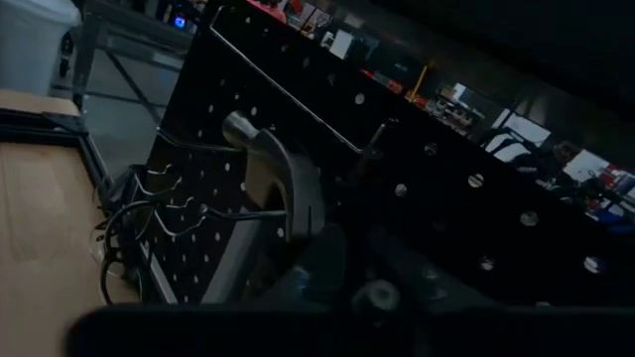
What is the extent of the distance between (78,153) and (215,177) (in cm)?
38.4

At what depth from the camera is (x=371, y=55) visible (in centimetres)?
22.4

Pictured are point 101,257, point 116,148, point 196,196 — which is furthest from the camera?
point 116,148

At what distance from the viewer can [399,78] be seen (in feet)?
0.691

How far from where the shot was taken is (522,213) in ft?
0.541

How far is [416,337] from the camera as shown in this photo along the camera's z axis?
0.062 metres

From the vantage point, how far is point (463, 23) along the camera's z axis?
0.099m

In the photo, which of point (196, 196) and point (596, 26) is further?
point (196, 196)

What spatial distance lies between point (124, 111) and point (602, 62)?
9.036 feet

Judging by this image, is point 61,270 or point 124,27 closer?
point 61,270

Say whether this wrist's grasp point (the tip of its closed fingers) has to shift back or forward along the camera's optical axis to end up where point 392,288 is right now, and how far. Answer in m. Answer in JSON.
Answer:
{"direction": "back", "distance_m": 0.034}

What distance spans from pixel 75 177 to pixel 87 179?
0.016m

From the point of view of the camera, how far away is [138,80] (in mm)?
2802

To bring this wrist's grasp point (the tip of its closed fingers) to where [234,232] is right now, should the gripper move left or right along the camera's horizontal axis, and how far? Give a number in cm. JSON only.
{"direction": "left", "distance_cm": 6.5}

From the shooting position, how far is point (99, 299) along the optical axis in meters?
0.368

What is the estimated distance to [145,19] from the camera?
6.570 feet

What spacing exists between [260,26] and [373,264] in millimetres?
272

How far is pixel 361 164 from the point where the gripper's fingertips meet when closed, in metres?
0.120

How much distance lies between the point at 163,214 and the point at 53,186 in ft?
0.823

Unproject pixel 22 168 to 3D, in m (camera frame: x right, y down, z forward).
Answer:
(-0.437, -0.017, 0.470)

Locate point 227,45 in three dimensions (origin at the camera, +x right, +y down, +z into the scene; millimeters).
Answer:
(-92, -136, 325)

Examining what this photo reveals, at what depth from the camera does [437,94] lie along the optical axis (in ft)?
0.638

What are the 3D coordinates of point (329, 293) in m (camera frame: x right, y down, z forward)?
(0.002, 0.022, 0.062)

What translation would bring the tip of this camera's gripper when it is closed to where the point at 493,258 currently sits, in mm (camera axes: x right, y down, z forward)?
(83, 24, 63)

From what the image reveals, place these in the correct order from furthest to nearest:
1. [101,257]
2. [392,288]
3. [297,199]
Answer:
[101,257]
[297,199]
[392,288]

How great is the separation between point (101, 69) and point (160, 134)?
294.9cm

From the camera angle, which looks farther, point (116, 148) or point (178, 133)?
point (116, 148)
